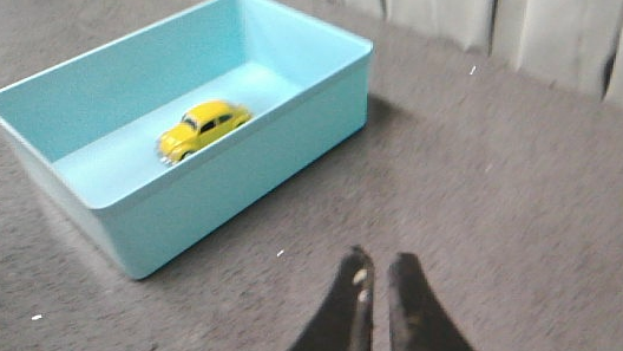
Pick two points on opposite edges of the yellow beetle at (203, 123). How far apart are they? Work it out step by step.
Real size ~ 9.7 cm
Edges: (157, 151), (235, 105)
Size in pixels = sqrt((235 - 157)**2 + (151 - 105)**2) = 91 px
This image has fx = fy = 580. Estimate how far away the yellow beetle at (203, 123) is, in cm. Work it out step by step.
Distance from the camera = focal length * real size / size in pixels = 580 * 9.7 / 91 = 61.8 cm
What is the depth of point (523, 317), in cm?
47.0
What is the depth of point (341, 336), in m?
0.083
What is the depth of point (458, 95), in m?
0.720
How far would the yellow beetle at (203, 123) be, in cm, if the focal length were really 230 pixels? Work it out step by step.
Distance from the camera = focal length * real size / size in pixels = 230 * 9.7 / 91 = 24.5 cm
